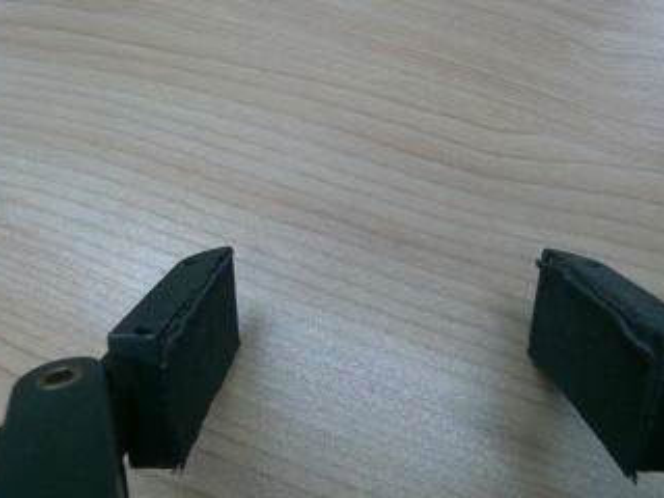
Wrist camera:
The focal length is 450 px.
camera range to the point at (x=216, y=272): 8.1 cm
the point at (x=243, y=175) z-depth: 12.9 cm
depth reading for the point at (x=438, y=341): 10.4 cm
